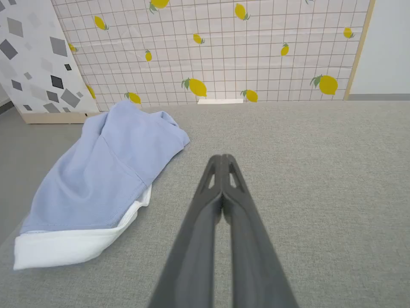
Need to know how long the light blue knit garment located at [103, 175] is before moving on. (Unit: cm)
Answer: ~25.4 cm.
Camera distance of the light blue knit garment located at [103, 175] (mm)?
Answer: ~242 mm.
